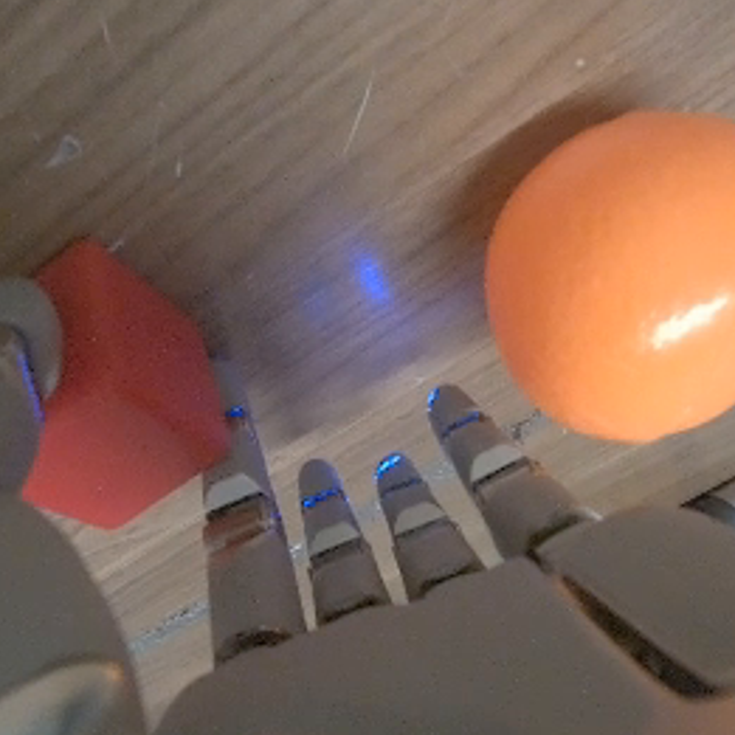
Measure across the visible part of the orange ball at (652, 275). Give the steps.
Actual size ≈ 6.7 cm
Edges: (581, 132), (721, 411)
Size in the image = √((721 - 581)² + (411 - 132)²) = 312 px
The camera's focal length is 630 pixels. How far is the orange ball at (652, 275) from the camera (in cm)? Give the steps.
Distance = focal length × actual size / size in the image = 630 × 6.7 / 312 = 13.5 cm
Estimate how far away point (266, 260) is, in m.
0.16
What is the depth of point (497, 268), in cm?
15.4
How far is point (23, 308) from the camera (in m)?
0.11
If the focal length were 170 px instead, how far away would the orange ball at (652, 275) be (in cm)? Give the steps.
Distance = focal length × actual size / size in the image = 170 × 6.7 / 312 = 3.7 cm
